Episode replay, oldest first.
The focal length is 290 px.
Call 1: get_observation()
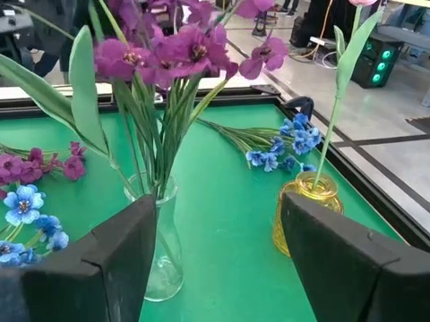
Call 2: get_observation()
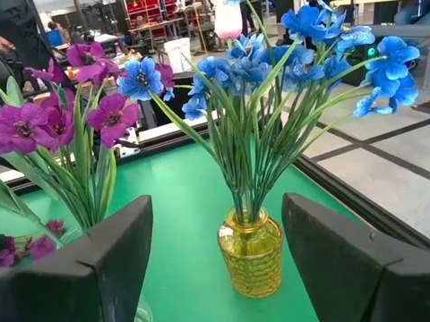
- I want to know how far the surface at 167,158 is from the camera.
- The surface at 167,158 sits about 68.0 centimetres away.
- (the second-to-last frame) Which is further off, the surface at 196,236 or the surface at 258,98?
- The surface at 258,98 is farther.
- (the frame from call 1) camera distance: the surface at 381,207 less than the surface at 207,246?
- no
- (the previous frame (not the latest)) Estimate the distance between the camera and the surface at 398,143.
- About 226.3 centimetres.
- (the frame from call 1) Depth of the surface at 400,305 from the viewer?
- 5.7 centimetres or so.
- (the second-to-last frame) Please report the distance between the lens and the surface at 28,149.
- Its depth is about 49.7 centimetres.
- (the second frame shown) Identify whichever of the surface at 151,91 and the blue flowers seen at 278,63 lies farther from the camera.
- That's the blue flowers seen at 278,63.
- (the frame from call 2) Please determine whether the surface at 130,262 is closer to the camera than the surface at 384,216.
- yes
